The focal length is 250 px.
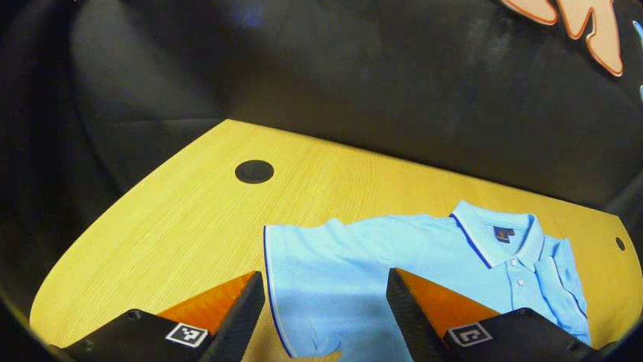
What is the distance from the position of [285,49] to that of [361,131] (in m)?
0.18

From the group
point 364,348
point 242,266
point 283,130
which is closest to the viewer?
point 364,348

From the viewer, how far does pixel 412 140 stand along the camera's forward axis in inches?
14.36

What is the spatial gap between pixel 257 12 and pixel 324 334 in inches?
16.96

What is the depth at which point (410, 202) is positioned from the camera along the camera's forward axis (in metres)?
0.31

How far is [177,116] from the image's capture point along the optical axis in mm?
392

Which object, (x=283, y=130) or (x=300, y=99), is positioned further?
(x=283, y=130)

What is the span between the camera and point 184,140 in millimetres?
422

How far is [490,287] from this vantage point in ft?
0.64

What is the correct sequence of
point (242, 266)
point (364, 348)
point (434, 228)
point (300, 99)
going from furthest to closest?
point (300, 99)
point (434, 228)
point (242, 266)
point (364, 348)

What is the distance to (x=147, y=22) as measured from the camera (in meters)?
0.26

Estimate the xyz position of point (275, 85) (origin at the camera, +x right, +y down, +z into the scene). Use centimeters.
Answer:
(-7.2, -16.7, 35.5)

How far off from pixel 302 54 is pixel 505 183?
422 millimetres

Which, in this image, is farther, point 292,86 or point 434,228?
point 292,86

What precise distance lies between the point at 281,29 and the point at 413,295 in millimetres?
369

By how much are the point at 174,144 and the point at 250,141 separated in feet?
0.59

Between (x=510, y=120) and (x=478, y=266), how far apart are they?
0.24m

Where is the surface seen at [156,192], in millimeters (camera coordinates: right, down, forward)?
(-208, 19, 262)

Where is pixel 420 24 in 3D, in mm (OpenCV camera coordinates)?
(123, -222, 235)

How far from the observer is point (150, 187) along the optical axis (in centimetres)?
26.5

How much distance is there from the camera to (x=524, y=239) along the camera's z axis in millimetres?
251

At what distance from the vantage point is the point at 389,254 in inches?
9.34

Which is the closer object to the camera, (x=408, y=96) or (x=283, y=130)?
(x=408, y=96)
